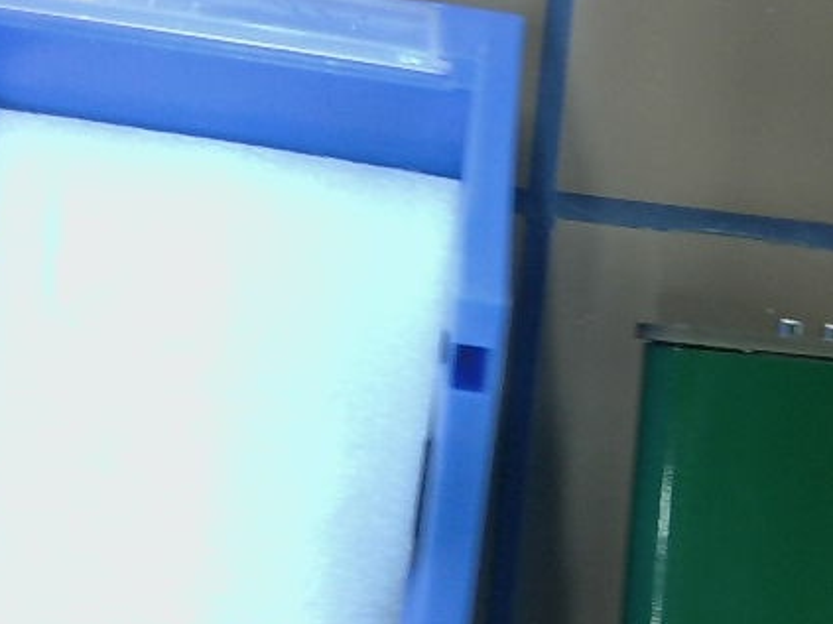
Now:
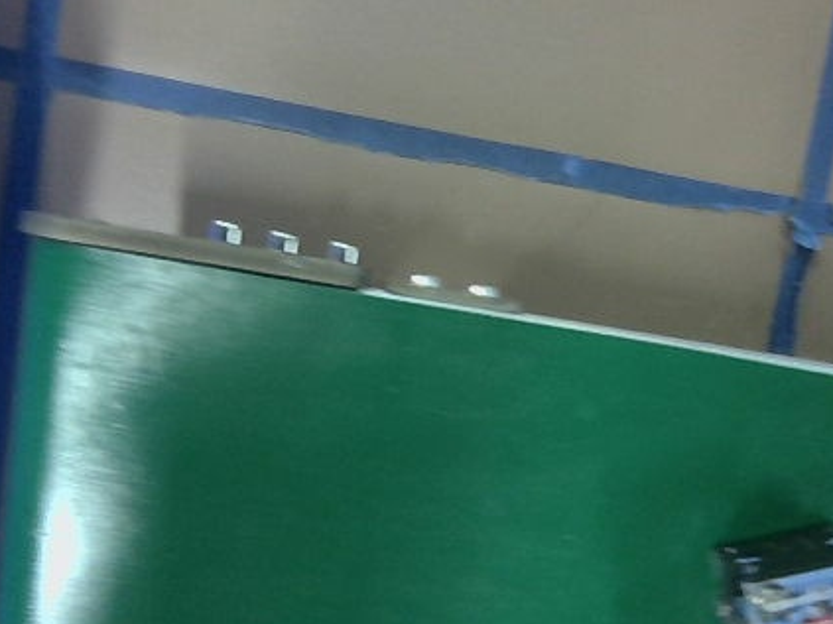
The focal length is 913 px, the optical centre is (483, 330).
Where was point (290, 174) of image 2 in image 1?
[746, 271]
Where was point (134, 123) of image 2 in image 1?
[621, 239]
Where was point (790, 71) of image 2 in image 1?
out of view
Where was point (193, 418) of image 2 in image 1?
[790, 475]
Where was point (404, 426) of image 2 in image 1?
out of view
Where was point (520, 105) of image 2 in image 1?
out of view
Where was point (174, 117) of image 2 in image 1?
[652, 231]
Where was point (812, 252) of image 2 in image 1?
out of view
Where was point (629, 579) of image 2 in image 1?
out of view
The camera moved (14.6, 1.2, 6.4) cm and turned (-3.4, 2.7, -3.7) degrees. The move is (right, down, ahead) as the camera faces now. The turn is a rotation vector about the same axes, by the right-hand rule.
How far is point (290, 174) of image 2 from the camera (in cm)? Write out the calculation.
Match in image 1: (746, 271)
Lens distortion: small
With the camera's turn undone = (746, 271) rotated by (3.4, -2.7, 3.7) degrees = (706, 233)
Shift in x = 706 - 290 = 416 px
Pixels from centre = 706 - 483 = 223 px
Depth = (focal length × move right - pixels from centre × move ahead) / shift = (913 × 14.6 - 223 × 6.4) / 416 = (13329.8 - 1427.2) / 416 = 11902.6 / 416 = 28.6 cm
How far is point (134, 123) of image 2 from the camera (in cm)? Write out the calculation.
Match in image 1: (621, 239)
Lens distortion: small
With the camera's turn undone = (621, 239) rotated by (3.4, -2.7, 3.7) degrees = (585, 192)
Shift in x = 585 - 134 = 451 px
Pixels from centre = 585 - 483 = 102 px
Depth = (focal length × move right - pixels from centre × move ahead) / shift = (913 × 14.6 - 102 × 6.4) / 451 = (13329.8 - 652.8) / 451 = 12677 / 451 = 28.1 cm
